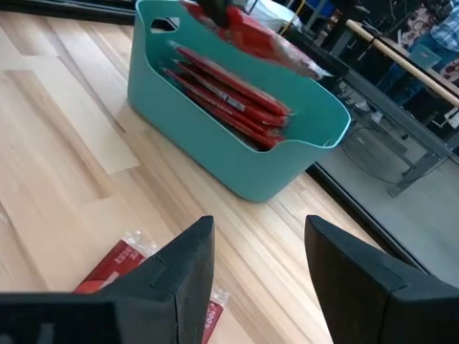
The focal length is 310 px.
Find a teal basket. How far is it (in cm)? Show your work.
Location: (256, 172)
Endpoints: (132, 54), (316, 161)
Size in pixels = √((316 - 132)² + (161 - 54)²) = 213 px
Actual size ≈ 24.1 cm
Depth = focal length · actual size / size in pixels = 310 · 24.1 / 213 = 35.1 cm
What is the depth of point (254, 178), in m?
0.353
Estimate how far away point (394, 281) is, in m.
0.062
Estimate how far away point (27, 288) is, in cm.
21.8
